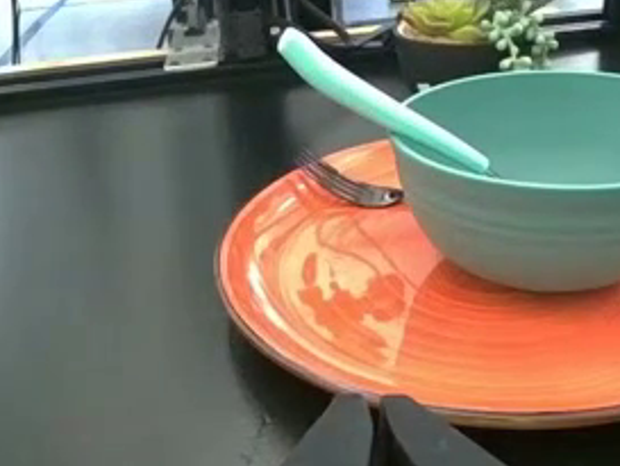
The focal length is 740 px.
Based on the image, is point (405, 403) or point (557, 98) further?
point (557, 98)

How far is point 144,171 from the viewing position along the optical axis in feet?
1.764

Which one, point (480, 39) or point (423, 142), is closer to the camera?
point (423, 142)

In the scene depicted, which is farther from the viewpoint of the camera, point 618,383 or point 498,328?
point 498,328

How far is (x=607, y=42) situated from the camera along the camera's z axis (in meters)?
0.721

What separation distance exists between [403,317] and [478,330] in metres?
0.034

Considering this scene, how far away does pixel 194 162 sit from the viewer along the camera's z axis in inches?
21.35

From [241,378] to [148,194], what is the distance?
215mm

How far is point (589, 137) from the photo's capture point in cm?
36.9

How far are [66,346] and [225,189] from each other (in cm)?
17.6

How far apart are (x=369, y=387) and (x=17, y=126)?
490 millimetres

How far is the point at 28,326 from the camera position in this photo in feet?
1.227

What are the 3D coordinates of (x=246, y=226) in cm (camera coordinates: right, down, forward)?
(-3.4, -0.3, 38.9)

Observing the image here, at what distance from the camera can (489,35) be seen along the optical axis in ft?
1.823

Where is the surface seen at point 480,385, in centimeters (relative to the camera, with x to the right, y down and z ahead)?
(6.6, 5.9, 28.2)

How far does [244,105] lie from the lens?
64.4 centimetres

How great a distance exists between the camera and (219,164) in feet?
1.753

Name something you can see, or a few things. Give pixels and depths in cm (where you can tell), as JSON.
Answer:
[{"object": "teal spoon", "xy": [371, 92], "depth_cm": 32.5}, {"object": "fork", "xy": [369, 196], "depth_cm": 42.5}, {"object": "plate", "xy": [350, 298], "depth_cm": 34.8}, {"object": "bowl", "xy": [573, 176]}]
